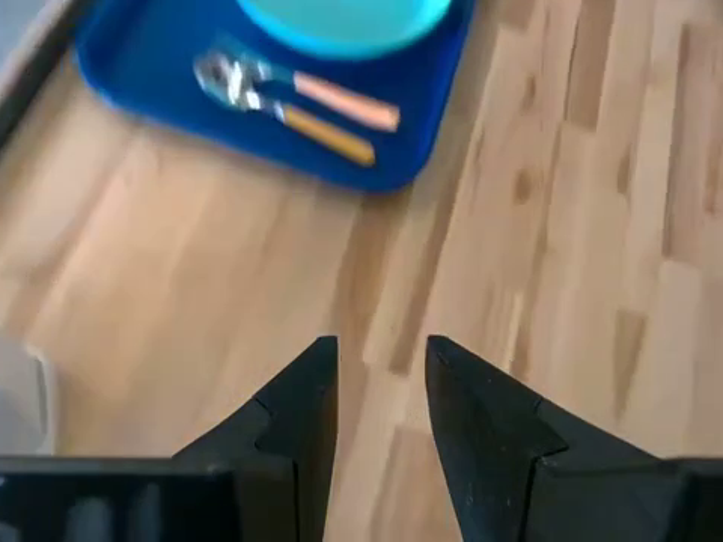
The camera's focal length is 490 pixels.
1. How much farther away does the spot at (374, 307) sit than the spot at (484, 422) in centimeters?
36.9 centimetres.
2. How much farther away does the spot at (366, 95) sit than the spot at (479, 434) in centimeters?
43.3 centimetres.
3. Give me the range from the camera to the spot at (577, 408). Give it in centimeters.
44.7 centimetres.
